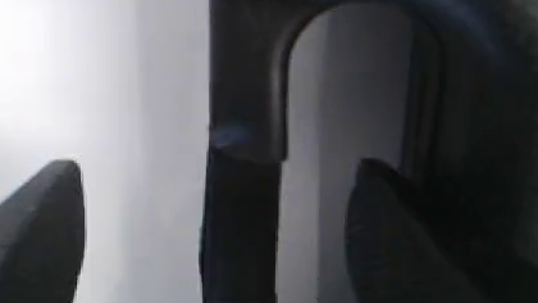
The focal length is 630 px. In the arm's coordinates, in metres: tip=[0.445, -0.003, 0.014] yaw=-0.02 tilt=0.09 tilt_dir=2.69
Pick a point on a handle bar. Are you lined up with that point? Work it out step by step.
Handle bar: pixel (242, 107)
Spot straight below the gripper: (223, 232)
Error right in the picture: about 0.003 m
Error up in the picture: about 0.027 m
Picture right, in the arm's axes = (cos(yaw), sin(yaw)) = (cos(-0.02), sin(-0.02)) = (1.000, -0.020)
Picture up, in the arm's axes = (-sin(yaw), cos(yaw)) = (0.020, 1.000)
Move = error right * picture right + error up * picture up = 0.003 * (1.000, -0.020) + 0.027 * (0.020, 1.000) = (0.004, 0.027) m
Goal = tip + move = (0.445, -0.003) + (0.004, 0.027) = (0.449, 0.024) m
Length of the move = sqrt(0.004^2 + 0.027^2) = 0.027 m
Lined up (within 0.02 m)? 0.027 >= 0.02, so no
